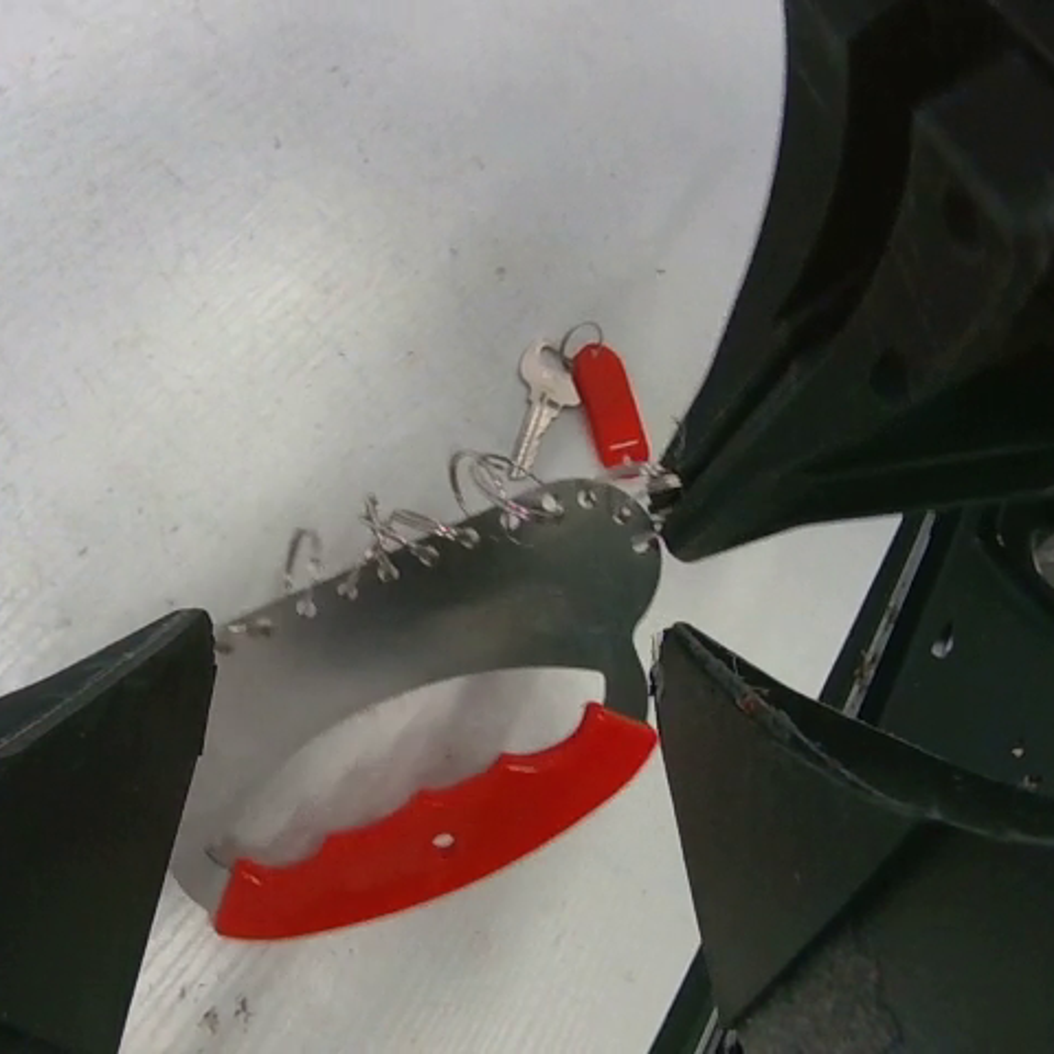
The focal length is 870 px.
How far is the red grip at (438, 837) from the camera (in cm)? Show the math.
Physical size ≈ 2.7 cm
Edges: (420, 796), (461, 889)
Apparent size = √((461 - 420)² + (889 - 796)²) = 102 px
Depth = focal length × physical size / apparent size = 870 × 2.7 / 102 = 23.0 cm
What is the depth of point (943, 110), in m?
0.098
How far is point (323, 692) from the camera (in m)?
0.204
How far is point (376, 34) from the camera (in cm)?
29.1
